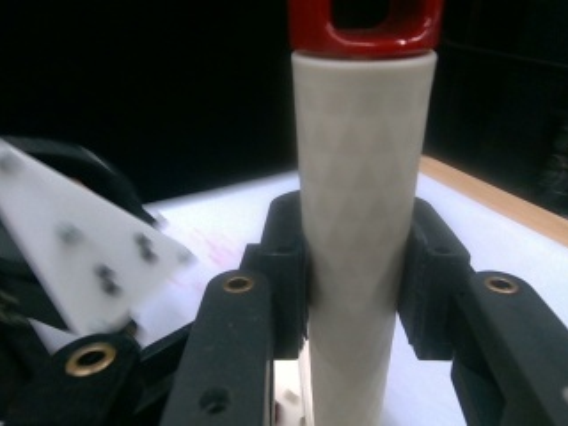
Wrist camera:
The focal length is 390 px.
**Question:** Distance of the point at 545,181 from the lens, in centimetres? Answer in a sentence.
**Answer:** Looking through the camera, the point at 545,181 is about 157.8 cm away.

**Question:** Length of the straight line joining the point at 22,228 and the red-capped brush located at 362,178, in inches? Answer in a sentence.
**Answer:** The vector from the point at 22,228 to the red-capped brush located at 362,178 has a length of 4.0 in.

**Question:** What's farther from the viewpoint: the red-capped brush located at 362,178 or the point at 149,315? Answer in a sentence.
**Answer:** Seen from the camera, of the red-capped brush located at 362,178 and the point at 149,315 the further one is the point at 149,315.

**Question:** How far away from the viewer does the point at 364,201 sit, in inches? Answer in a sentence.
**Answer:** In camera coordinates, the point at 364,201 has a depth of 2.8 in.

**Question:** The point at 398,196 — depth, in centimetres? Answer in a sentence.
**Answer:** Looking through the camera, the point at 398,196 is about 7.3 cm away.

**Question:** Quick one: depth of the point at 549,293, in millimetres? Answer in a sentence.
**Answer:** The estimated depth of the point at 549,293 from the camera is 313 mm.

